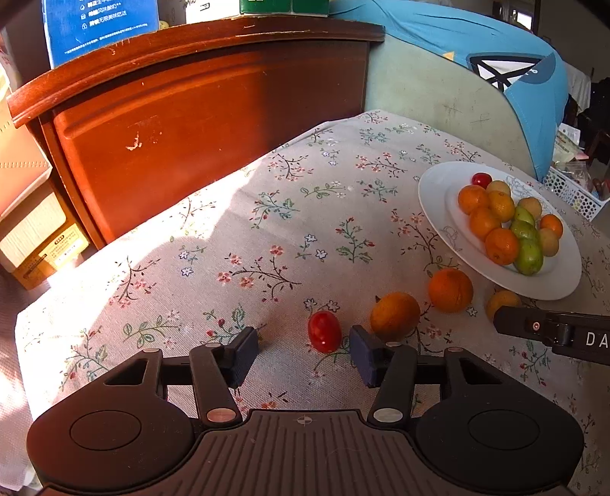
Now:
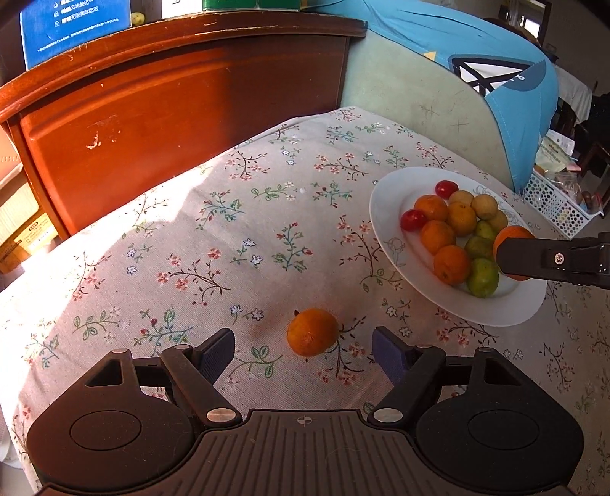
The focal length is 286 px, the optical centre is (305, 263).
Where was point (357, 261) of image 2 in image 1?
[416, 250]
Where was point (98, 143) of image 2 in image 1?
[139, 144]
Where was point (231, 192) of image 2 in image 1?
[280, 192]
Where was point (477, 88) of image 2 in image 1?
[495, 84]
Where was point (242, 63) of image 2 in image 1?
[277, 67]
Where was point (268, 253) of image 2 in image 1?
[332, 247]
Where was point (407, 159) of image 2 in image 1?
[439, 156]
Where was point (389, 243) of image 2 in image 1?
[444, 231]
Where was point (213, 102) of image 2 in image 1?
[252, 106]
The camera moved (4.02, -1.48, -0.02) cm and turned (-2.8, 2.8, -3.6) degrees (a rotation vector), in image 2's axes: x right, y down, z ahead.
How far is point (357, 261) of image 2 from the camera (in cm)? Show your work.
Same point in image 1: (416, 250)
Lens distortion: too large to triangulate
Estimated depth ≈ 22.7 cm
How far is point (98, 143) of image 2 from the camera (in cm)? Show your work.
Same point in image 1: (139, 144)
Lens distortion: too large to triangulate
Estimated depth ≈ 19.6 cm
